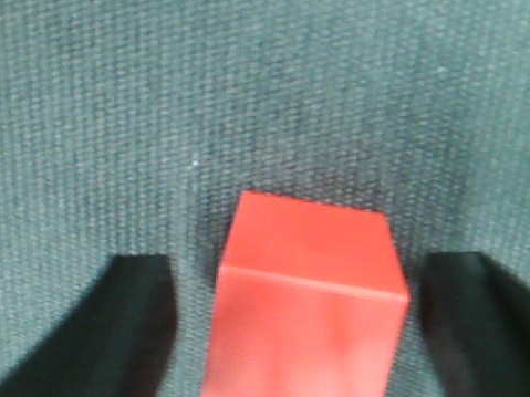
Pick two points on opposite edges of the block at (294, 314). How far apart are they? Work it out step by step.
True span ~ 3.2 cm
Edge pixels: (214, 303), (402, 329)
Span in the image = sqrt((402 - 214)**2 + (329 - 303)**2) = 190 px
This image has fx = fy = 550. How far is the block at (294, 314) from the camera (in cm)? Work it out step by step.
Distance from the camera = focal length * true span / span in the image = 550 * 3.2 / 190 = 9.3 cm
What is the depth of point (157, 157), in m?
0.11
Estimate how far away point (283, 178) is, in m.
0.11
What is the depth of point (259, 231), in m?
0.10
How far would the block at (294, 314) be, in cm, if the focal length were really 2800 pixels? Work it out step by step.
Distance from the camera = focal length * true span / span in the image = 2800 * 3.2 / 190 = 47.2 cm
